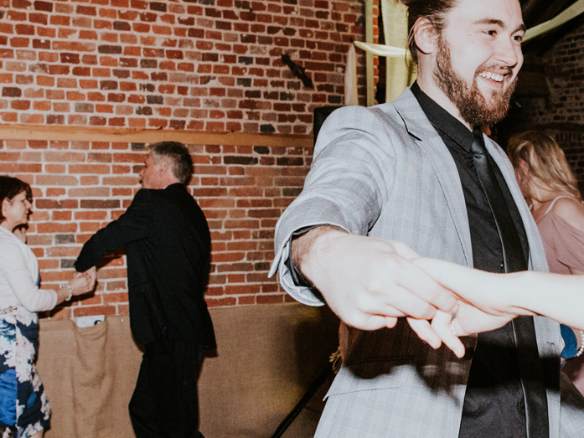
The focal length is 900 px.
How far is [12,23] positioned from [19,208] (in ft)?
4.00

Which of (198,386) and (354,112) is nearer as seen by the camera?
(354,112)

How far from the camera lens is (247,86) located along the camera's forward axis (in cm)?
583

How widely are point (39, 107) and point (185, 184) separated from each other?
101 centimetres

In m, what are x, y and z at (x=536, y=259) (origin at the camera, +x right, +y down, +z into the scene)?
(0.50, 0.08, 1.78)

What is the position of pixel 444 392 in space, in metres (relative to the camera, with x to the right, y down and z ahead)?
(0.25, 0.28, 1.45)

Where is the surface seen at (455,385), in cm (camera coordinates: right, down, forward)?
(27, 27, 145)

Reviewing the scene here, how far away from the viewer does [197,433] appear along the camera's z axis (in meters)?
4.70

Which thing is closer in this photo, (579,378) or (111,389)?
(579,378)

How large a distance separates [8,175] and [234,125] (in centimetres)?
132

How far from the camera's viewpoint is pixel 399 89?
5582mm

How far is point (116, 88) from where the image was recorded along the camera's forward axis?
5.50 meters

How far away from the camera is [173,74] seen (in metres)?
5.64

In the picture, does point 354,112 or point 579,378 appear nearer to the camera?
point 354,112

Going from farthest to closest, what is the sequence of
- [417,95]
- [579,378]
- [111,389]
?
[111,389] > [579,378] > [417,95]

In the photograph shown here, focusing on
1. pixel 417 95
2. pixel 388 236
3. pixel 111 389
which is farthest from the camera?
pixel 111 389

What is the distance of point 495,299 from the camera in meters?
0.89

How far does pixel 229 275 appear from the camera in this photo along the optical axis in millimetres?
5814

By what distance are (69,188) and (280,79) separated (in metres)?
1.45

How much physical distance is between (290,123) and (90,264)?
1719 mm

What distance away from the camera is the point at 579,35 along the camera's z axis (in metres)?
10.2

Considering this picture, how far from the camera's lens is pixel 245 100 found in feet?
19.1

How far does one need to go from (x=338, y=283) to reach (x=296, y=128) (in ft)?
16.2
